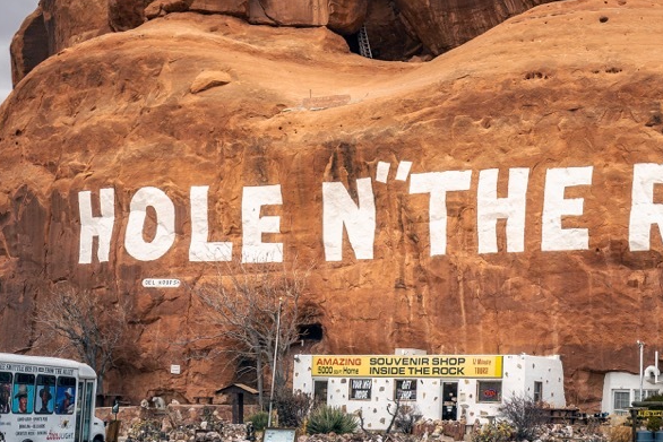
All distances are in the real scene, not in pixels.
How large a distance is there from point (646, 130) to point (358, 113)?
12.1m

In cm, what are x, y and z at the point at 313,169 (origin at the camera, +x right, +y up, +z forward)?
(-69, 206, 5114)

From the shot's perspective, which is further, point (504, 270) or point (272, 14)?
point (272, 14)

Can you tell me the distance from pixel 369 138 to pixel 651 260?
12225mm

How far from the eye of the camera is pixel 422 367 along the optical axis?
43088 millimetres

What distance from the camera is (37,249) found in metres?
57.9

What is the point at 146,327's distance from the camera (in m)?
53.3

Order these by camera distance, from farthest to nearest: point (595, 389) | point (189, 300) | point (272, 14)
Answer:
point (272, 14) → point (189, 300) → point (595, 389)

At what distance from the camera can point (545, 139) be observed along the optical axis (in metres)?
46.9

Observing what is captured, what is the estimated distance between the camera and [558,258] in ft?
149

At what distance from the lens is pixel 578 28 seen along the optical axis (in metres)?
51.0

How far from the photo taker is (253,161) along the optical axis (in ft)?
173

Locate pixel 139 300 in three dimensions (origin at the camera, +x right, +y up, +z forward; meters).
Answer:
(-7.75, -3.19, 53.24)

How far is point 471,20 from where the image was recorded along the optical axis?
6038 centimetres

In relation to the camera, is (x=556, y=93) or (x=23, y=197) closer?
(x=556, y=93)

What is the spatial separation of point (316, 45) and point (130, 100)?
11.0m

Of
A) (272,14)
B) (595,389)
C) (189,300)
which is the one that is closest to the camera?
(595,389)

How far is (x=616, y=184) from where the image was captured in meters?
45.1

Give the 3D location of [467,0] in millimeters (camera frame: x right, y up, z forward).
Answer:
(6377, 10337, 59879)

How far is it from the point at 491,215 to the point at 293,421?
37.1ft

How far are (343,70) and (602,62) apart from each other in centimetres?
1788

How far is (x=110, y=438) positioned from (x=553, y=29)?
83.9 ft

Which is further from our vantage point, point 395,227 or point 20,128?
point 20,128
